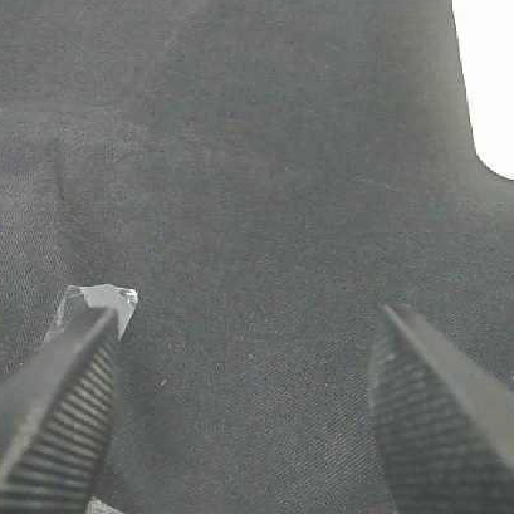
**How much space is there between your fingertips and the black table cloth at (220, 138) (centimetres)? A rough figure will do.**
28cm

